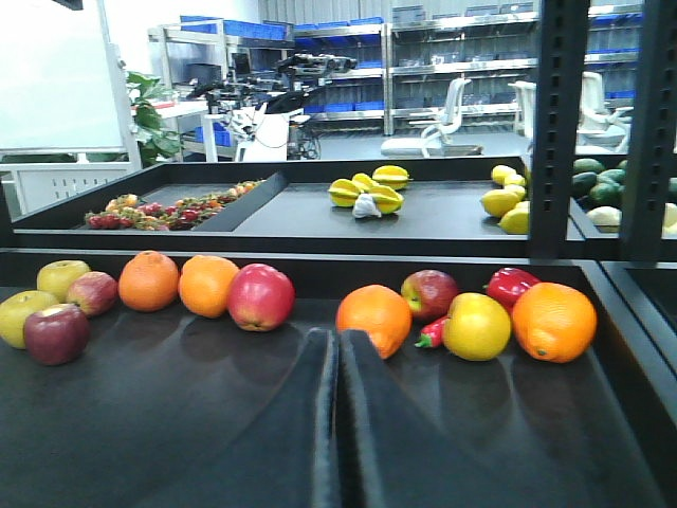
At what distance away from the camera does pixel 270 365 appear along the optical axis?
0.667 metres

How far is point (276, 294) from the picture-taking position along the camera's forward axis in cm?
72.4

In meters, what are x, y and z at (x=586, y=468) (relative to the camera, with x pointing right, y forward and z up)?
(0.225, 0.472, -0.207)

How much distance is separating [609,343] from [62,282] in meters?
0.784

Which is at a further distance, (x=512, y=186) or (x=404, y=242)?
(x=512, y=186)

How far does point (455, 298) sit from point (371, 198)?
0.613 metres

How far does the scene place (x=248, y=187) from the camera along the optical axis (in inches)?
59.60

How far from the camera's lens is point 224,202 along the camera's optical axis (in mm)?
1439

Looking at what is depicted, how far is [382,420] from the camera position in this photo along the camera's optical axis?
8.0 centimetres

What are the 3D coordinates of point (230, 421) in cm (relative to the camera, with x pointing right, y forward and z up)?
(-11.3, 56.5, -19.8)

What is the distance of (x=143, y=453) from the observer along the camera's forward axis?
526 mm

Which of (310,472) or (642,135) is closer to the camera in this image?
(310,472)

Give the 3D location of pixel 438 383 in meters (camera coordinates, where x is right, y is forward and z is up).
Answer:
(0.120, 0.608, -0.169)

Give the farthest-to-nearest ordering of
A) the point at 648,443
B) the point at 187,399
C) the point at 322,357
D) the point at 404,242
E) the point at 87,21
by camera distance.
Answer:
the point at 87,21, the point at 404,242, the point at 187,399, the point at 648,443, the point at 322,357

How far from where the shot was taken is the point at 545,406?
0.557 meters

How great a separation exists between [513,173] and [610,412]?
0.930 metres

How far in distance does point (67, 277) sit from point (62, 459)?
0.392 m

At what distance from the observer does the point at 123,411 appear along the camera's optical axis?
594mm

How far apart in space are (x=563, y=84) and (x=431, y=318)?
0.358 meters

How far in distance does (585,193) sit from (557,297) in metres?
0.696

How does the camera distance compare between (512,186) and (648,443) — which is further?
(512,186)

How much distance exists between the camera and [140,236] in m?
1.009

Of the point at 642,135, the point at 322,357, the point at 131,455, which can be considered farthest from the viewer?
the point at 642,135
